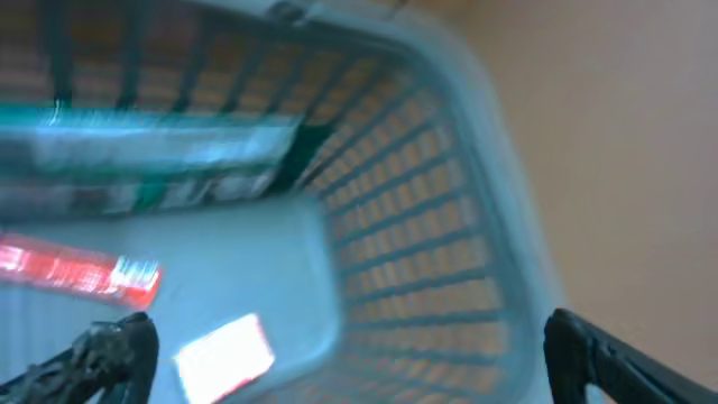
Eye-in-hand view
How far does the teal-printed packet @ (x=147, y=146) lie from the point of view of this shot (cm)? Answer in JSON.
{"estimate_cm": 28.3}

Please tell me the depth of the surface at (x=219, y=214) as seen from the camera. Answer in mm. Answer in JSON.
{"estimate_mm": 407}

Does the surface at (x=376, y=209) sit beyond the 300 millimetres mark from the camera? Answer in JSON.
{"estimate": true}

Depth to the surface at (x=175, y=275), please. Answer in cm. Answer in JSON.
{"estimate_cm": 36.2}

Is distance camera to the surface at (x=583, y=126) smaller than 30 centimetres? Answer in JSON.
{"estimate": false}

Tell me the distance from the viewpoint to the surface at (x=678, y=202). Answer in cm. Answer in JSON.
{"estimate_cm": 40.0}

